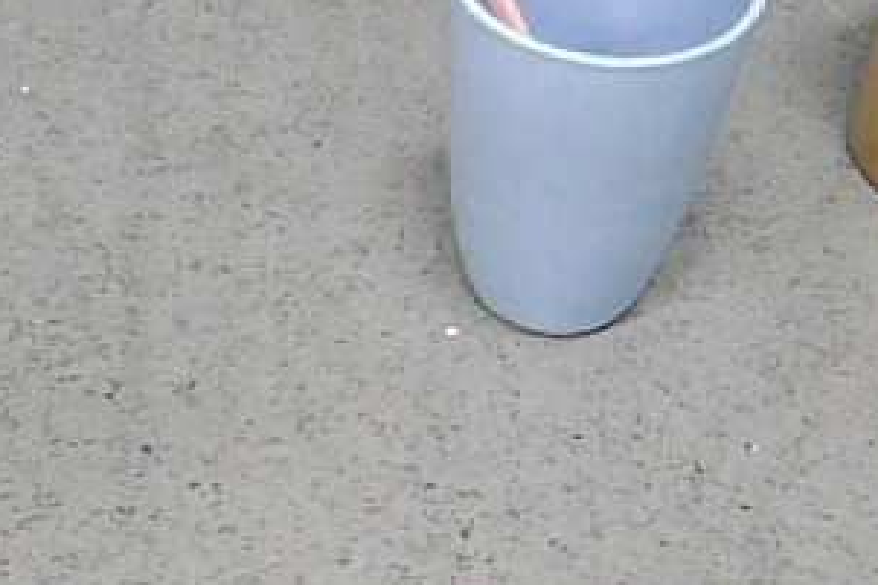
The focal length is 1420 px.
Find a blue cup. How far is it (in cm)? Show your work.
Pixel: (582, 123)
Opposite edges: (452, 59), (706, 151)
Span in the image = sqrt((706 - 452)**2 + (151 - 59)**2) = 270 px
Physical span ~ 6.9 cm
Depth = focal length * physical span / span in the image = 1420 * 6.9 / 270 = 36.3 cm
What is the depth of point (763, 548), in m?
0.375
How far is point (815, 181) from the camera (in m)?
0.469
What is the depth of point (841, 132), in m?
0.486
